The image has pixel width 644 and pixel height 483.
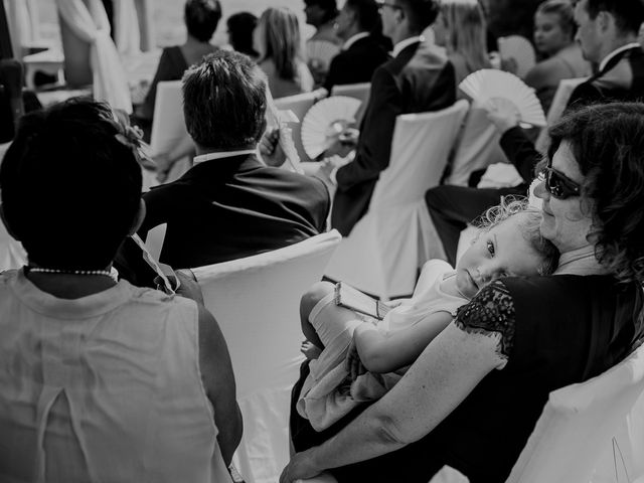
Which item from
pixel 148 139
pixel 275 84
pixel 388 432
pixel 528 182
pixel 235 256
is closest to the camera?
pixel 388 432

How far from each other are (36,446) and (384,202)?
2.95 m

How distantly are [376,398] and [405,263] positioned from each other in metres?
2.53

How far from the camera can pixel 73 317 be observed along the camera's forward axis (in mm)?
1252

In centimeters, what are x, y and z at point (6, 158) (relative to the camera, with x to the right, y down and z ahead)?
(-53, -14, 127)

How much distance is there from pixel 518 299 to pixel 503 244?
309mm

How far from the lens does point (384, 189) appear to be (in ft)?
13.1

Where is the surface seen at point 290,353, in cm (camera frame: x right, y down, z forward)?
(-10, 35, 233)

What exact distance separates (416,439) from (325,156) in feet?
10.5

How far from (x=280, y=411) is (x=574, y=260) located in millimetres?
1157

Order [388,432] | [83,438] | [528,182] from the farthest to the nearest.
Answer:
[528,182] → [388,432] → [83,438]

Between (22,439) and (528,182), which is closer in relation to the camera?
(22,439)

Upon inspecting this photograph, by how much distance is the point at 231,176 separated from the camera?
2250 mm

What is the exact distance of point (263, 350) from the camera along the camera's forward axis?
7.36 feet

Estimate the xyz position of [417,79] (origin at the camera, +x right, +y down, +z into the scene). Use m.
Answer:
(0.48, -0.82, 3.84)

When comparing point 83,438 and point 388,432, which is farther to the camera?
point 388,432

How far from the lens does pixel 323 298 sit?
179cm

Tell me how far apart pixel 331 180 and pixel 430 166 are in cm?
62

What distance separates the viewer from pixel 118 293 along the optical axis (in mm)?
1284

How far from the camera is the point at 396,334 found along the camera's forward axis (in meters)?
1.57

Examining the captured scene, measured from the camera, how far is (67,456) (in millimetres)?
1256

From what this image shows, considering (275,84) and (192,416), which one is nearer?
(192,416)

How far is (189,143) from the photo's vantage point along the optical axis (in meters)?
4.13
